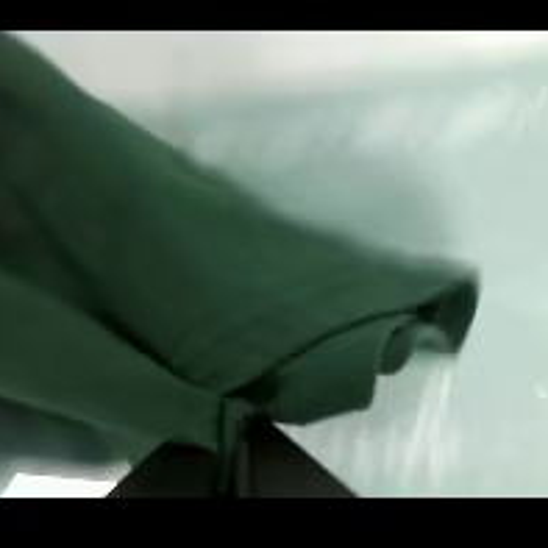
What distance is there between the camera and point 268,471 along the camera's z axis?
14.3cm

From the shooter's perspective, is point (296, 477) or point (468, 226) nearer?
point (296, 477)

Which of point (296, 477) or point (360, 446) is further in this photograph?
point (360, 446)

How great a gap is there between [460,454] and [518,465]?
0.86 inches

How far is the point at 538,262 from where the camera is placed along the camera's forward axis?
0.804 ft

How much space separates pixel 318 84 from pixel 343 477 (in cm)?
17.0

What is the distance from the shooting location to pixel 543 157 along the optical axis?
238 mm

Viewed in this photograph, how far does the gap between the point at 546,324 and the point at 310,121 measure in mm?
119

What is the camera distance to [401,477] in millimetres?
279

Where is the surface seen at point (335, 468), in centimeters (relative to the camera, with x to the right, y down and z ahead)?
(2.8, 8.8, 28.8)

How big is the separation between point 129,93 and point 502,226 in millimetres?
165

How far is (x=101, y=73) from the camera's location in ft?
0.930

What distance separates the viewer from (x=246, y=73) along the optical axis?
0.265m

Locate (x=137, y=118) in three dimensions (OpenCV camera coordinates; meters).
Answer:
(-0.061, -0.070, 0.284)

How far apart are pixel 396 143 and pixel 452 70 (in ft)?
0.102

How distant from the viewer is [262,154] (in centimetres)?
26.9

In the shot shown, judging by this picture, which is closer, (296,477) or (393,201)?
(296,477)

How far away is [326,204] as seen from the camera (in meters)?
0.265

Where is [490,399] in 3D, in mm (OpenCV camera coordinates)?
(86, 50, 261)

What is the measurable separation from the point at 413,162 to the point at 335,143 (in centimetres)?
3.1

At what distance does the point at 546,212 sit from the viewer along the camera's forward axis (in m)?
0.241
